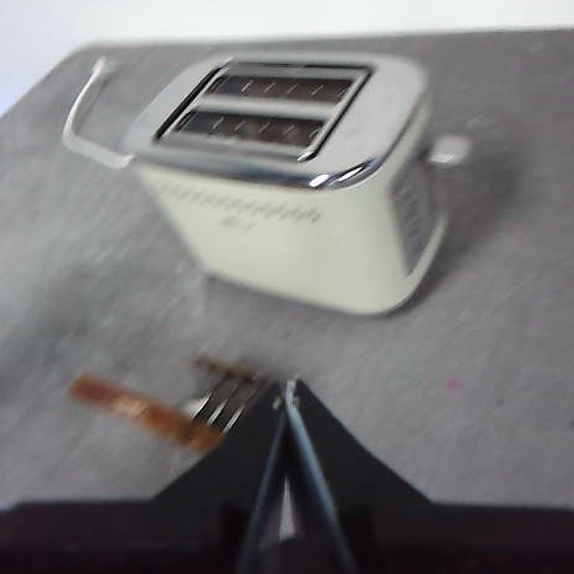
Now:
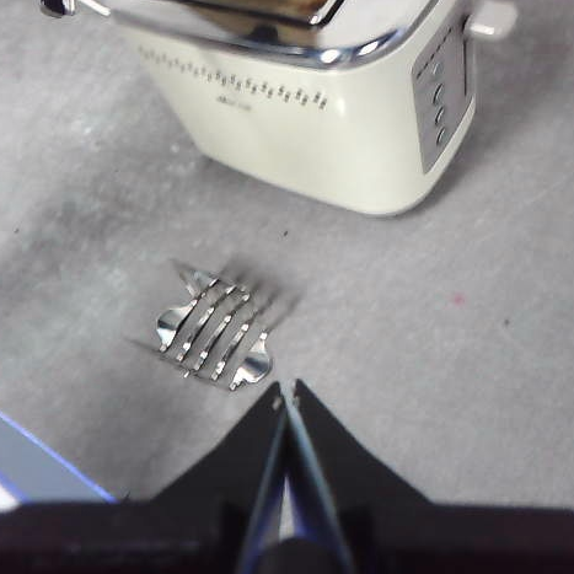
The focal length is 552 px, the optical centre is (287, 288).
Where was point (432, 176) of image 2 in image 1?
[414, 278]
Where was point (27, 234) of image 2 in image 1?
[41, 349]
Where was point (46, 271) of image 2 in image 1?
[58, 384]
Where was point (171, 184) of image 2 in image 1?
[179, 299]
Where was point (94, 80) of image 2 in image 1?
[106, 216]
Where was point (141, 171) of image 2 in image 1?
[151, 289]
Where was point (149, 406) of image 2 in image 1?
hidden
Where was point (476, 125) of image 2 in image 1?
[449, 237]
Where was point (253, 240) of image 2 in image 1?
[258, 343]
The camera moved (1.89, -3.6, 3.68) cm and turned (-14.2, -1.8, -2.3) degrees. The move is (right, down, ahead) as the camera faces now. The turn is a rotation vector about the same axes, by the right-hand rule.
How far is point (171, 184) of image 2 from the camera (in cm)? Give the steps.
In image 1: (179, 299)
Lens distortion: small
With the camera's turn undone = (179, 299) rotated by (14.2, 1.8, 2.3) degrees = (197, 156)
Disparity in y = 156 - 184 = -28 px
Pixels from centre = 156 - 288 = -132 px
Depth = (focal length * move down - pixels from centre * move ahead) / disparity = (552 * (-3.6) - (-132) * 3.68) / (-28) = (-1987.2 - (-485.76)) / (-28) = -1501.44 / (-28) = 53.6 cm
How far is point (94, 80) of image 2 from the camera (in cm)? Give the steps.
In image 1: (106, 216)
Lens distortion: small
With the camera's turn undone = (106, 216) rotated by (14.2, 1.8, 2.3) degrees = (120, 63)
Disparity in x = 120 - 94 = 26 px
Pixels from centre = 120 - 287 = -167 px
Depth = (focal length * move right - pixels from centre * move ahead) / disparity = (552 * 1.89 - (-167) * 3.68) / 26 = (1043.28 - (-614.56)) / 26 = 1657.84 / 26 = 63.8 cm
